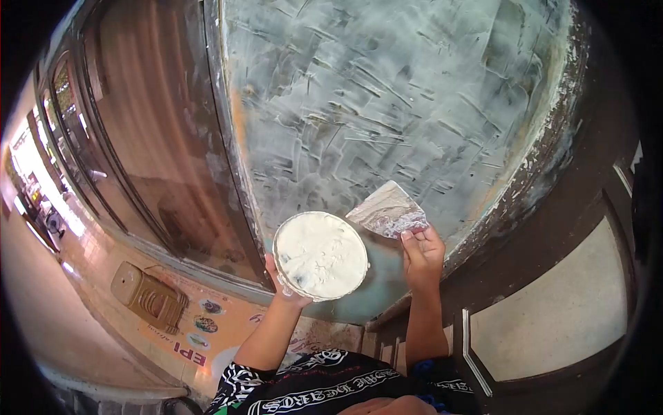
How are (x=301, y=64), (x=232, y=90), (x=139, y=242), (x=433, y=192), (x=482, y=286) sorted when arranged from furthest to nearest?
(x=139, y=242) > (x=482, y=286) > (x=433, y=192) > (x=232, y=90) > (x=301, y=64)

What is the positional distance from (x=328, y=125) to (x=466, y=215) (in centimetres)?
37.2

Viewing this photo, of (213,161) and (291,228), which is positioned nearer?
(291,228)

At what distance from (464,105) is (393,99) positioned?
0.395 feet

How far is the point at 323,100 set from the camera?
0.306 m

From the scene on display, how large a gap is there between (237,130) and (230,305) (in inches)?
61.42

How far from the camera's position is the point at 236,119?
35.4 centimetres

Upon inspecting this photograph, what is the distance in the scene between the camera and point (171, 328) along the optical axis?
1.100m

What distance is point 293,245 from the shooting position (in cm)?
33.0

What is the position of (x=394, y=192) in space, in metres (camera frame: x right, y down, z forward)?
(0.095, -0.026, 0.273)

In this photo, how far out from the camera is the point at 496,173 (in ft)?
1.036

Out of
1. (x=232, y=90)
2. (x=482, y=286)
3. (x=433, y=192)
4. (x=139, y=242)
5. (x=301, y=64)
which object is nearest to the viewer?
(x=301, y=64)

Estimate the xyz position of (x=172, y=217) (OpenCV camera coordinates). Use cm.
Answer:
(-110.9, 4.5, 127.8)

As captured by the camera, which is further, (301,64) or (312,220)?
(312,220)

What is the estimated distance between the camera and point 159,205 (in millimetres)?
1200

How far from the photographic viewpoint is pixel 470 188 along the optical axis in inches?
14.23

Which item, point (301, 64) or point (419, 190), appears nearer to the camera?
point (301, 64)

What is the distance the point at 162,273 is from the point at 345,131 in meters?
2.014

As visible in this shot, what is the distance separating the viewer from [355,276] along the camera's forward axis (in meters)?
0.323

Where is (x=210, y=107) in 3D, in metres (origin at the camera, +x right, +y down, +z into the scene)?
(-0.227, -0.209, 0.344)

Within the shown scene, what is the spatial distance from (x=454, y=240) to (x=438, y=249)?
0.822ft

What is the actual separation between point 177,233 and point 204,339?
0.865 metres

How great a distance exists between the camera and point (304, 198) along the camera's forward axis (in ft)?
1.602
